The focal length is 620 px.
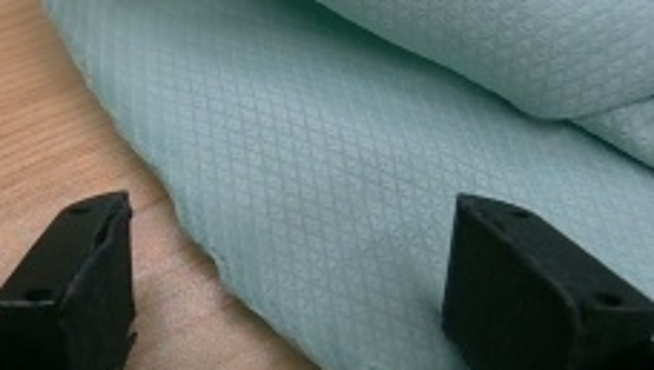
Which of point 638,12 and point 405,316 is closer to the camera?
point 405,316

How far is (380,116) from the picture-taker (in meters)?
0.119

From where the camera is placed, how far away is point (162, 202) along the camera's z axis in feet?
0.337

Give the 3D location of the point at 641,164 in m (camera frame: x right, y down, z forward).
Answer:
(0.056, -0.003, 0.123)

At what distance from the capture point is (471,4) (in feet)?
0.374

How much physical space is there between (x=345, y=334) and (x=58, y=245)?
0.141ft

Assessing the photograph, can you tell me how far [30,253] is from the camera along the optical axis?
0.072 meters

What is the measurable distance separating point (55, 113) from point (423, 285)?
0.081 m

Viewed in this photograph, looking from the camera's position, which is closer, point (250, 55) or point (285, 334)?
point (285, 334)

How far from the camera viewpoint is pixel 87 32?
0.120 meters

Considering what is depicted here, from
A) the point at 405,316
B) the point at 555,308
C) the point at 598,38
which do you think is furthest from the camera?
the point at 598,38

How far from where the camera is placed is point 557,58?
0.117 m

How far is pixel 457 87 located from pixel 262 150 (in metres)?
0.045

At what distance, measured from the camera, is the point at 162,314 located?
104 millimetres

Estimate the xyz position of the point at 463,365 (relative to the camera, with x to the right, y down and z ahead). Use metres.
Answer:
(0.019, 0.026, 0.092)

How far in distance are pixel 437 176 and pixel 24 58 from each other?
0.091 meters

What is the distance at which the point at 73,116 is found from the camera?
121mm
